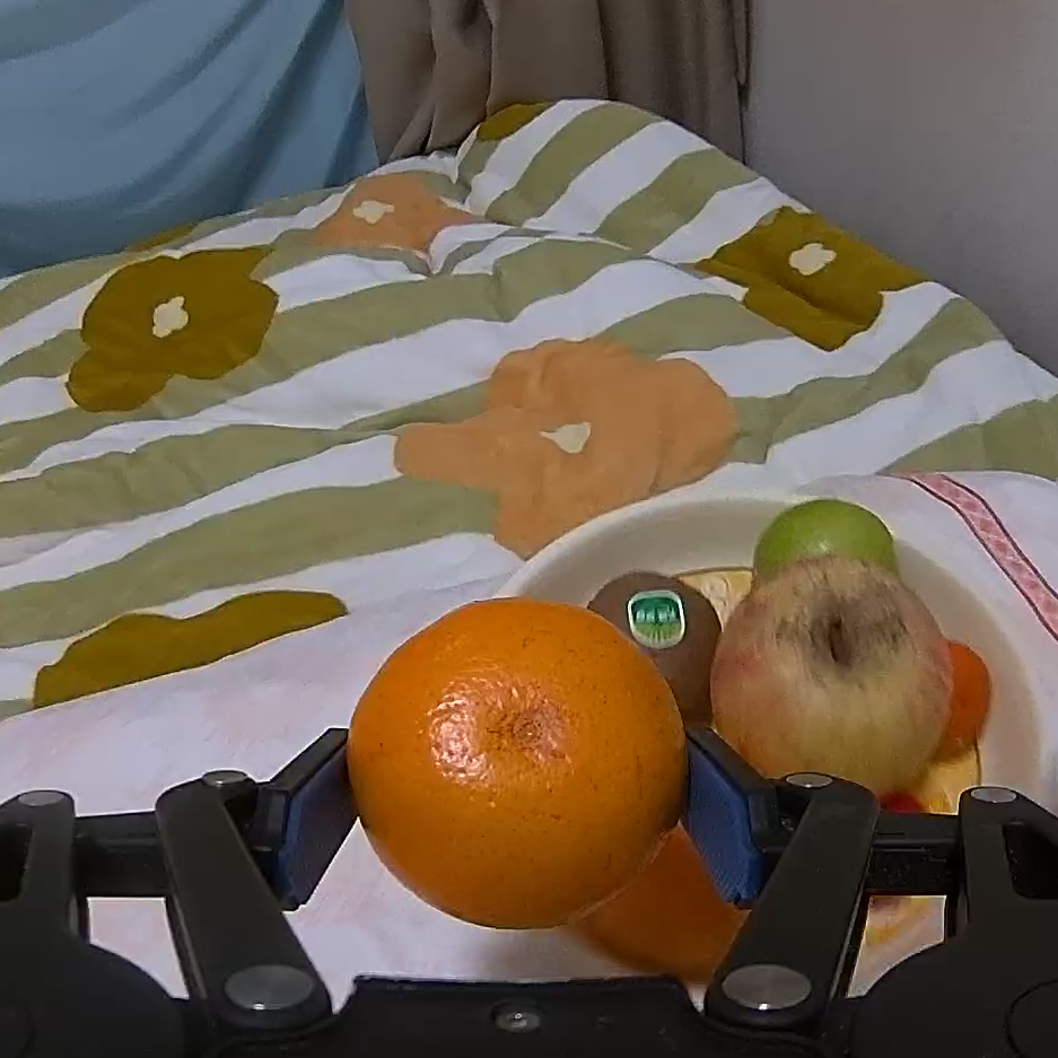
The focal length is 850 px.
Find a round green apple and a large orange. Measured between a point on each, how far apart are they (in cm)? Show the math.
Round green apple: at (823, 526), depth ≈ 27.7 cm
Large orange: at (516, 745), depth ≈ 12.1 cm
Difference across the image ≈ 11.1 cm
Depth difference = 27.7 - 12.1 = 15.6 cm
Distance = sqrt(difference across the image^2 + depth difference^2) = sqrt(11.1^2 + 15.6^2) = 19.1 cm
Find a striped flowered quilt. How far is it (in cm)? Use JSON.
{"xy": [227, 435], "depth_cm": 72.9}
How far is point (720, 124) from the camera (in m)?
1.287
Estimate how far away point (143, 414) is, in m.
0.769
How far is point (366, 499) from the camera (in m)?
0.649
